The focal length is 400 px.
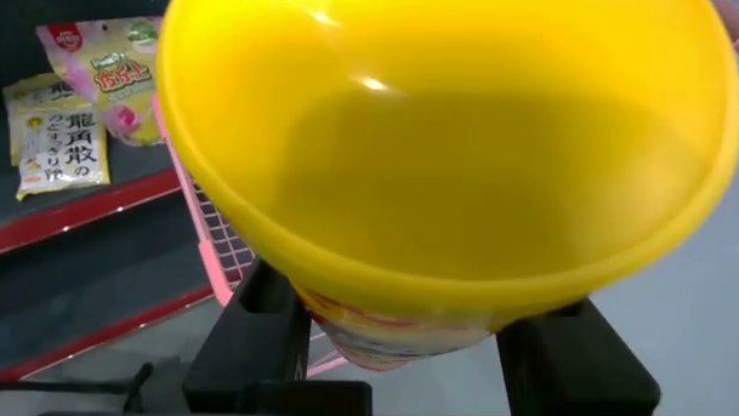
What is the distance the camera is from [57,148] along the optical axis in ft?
2.14

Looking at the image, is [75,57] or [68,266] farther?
[68,266]

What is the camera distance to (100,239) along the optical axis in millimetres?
1003

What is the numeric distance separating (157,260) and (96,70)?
0.54 metres

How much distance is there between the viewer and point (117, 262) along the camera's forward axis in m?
0.98

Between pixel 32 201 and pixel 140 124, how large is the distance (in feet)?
0.67

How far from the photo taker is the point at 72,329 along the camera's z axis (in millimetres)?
910

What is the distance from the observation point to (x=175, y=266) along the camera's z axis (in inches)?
39.17

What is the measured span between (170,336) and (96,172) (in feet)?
1.70

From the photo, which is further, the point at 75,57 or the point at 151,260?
the point at 151,260

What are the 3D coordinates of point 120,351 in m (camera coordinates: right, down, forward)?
(-0.609, 0.351, 0.960)

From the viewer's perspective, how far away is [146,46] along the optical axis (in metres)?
0.59

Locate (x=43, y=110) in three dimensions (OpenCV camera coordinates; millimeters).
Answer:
(-567, -169, 682)

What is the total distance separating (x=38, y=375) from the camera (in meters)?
0.89

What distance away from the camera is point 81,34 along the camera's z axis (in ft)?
1.87

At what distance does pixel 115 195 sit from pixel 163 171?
0.279 ft

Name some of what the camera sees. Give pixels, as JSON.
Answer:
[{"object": "yellow lid", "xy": [450, 149]}]
